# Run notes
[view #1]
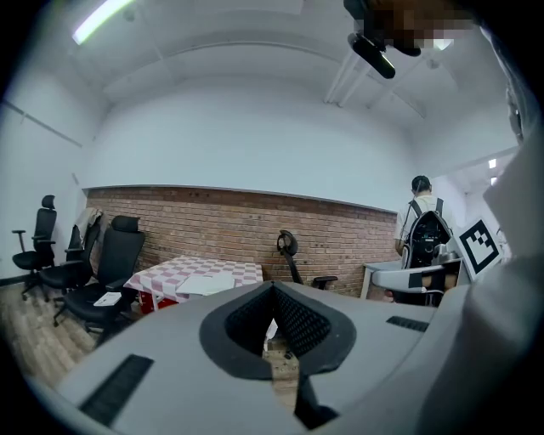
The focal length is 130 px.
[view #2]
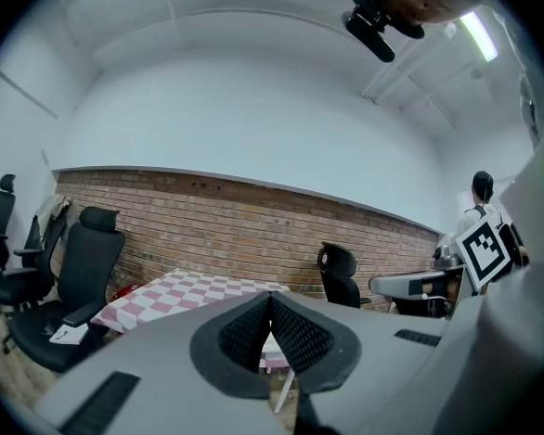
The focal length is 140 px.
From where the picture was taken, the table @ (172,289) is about 0.55 meters away.
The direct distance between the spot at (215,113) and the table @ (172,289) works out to 1.17 meters.
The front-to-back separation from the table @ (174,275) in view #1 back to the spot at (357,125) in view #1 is 0.62 meters.
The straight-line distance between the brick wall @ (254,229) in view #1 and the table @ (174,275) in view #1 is 0.76 meters.
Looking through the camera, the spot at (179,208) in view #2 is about 0.90 meters away.
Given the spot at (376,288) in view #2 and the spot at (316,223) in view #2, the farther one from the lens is the spot at (316,223) in view #2.
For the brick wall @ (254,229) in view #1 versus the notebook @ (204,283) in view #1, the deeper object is the brick wall.
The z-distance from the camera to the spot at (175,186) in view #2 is 0.90 meters.
